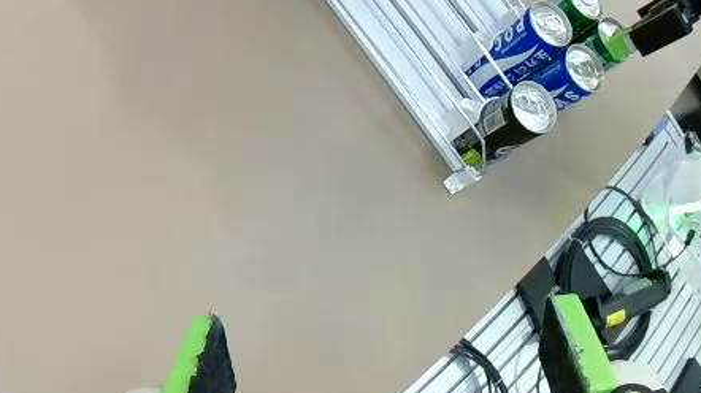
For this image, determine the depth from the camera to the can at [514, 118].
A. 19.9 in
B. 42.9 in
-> A
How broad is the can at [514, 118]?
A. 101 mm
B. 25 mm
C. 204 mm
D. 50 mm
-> D
